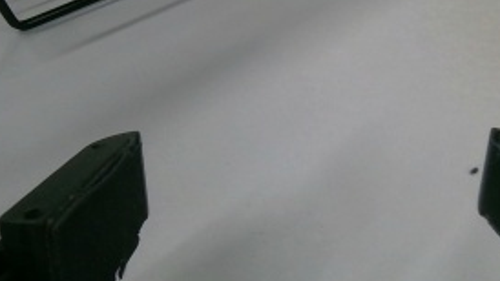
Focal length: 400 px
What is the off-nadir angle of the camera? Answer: around 33 deg
